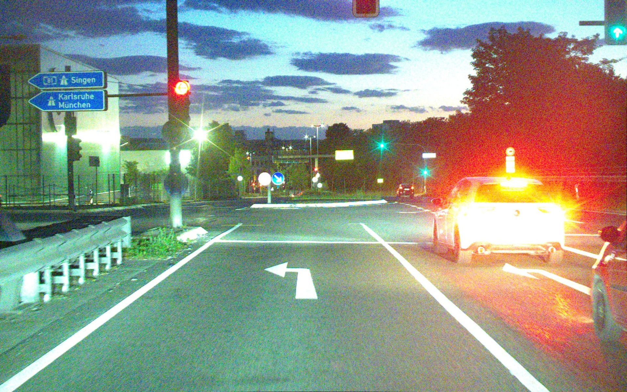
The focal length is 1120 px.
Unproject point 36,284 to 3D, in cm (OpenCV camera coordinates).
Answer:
(-305, 101, 1243)

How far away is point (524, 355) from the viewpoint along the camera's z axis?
9.37 m

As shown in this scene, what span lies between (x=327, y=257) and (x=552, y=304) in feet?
24.3

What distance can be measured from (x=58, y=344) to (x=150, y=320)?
1620 millimetres

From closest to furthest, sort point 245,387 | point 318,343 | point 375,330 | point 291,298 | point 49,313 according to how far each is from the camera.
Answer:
point 245,387
point 318,343
point 375,330
point 49,313
point 291,298

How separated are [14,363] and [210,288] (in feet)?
18.8

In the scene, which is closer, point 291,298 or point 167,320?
point 167,320

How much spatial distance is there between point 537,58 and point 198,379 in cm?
7420

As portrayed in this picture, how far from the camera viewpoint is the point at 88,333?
34.0ft

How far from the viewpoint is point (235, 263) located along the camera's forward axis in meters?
18.4

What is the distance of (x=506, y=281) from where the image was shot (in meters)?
15.7

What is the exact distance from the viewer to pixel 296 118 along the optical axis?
53456 mm

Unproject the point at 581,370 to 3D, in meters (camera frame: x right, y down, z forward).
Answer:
(2.09, 1.37, 8.64)

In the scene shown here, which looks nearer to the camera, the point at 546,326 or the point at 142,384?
the point at 142,384

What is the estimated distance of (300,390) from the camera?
25.7 feet

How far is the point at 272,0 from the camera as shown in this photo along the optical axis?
27.3 metres

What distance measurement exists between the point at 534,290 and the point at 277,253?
726 cm

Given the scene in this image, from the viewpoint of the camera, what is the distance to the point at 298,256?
65.1ft

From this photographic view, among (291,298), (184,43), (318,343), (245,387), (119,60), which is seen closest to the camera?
(245,387)

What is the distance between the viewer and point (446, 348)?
31.7 ft

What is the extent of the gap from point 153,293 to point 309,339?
412 cm

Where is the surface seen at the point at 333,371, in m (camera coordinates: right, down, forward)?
(0.17, 1.37, 8.63)

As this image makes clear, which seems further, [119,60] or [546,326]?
[119,60]
